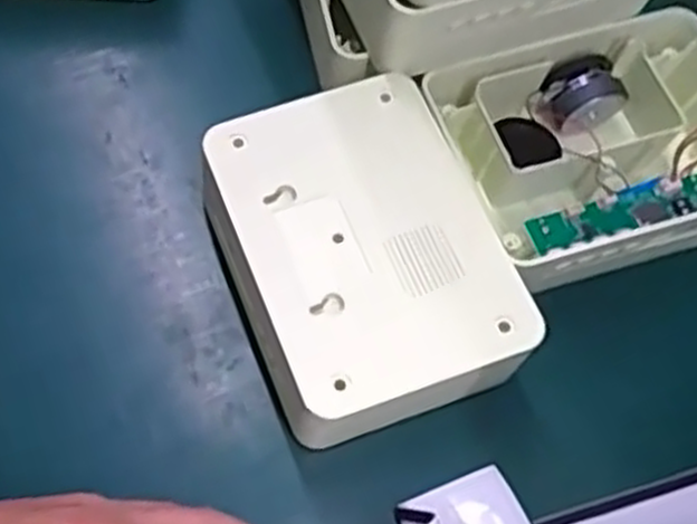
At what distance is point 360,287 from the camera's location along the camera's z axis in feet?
1.16

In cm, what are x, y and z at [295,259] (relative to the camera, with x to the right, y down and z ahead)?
(-2.2, -0.1, 35.8)

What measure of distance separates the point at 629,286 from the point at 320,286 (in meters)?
0.16

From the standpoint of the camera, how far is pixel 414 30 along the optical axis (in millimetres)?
375

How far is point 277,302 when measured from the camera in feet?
1.15

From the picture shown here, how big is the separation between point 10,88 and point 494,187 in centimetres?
25.6

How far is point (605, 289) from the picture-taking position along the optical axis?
1.383 ft

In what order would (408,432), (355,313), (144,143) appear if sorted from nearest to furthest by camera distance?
(355,313), (408,432), (144,143)

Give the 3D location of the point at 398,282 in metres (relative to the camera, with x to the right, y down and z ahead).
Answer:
(0.019, 0.008, 0.357)

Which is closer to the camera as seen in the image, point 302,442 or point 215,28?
point 302,442

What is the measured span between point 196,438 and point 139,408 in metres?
0.03

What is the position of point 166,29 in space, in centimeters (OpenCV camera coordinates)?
(-10.1, -13.0, 46.7)

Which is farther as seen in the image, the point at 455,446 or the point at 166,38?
the point at 166,38

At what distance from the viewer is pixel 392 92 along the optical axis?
0.39 metres

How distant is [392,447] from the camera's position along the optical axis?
0.38 m

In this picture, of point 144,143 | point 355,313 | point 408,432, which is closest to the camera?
point 355,313

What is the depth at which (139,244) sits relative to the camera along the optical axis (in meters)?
0.41

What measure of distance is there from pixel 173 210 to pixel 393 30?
13.5cm

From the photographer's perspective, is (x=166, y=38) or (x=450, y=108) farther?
(x=166, y=38)

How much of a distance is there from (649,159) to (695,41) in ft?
0.19

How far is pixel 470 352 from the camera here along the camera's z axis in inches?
13.79

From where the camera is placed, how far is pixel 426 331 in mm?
350

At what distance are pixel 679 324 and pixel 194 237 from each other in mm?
223
